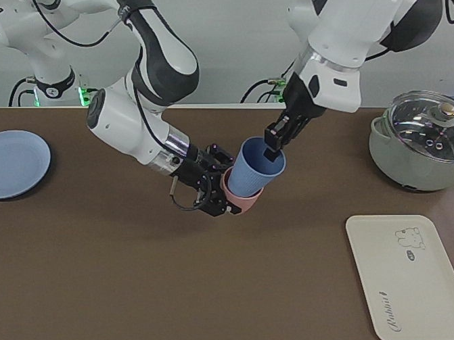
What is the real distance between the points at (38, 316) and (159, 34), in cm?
61.9
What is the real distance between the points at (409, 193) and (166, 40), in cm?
76.8
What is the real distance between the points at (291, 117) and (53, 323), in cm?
63.0
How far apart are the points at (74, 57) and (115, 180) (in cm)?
97.2
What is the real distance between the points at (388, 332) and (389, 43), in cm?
57.9
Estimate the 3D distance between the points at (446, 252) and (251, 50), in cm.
120.1
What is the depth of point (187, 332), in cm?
86.2
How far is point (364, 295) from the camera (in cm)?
90.6
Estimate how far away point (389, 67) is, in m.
1.947
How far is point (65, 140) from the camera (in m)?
1.165
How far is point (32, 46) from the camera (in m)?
1.127
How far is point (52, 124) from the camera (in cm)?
119.9
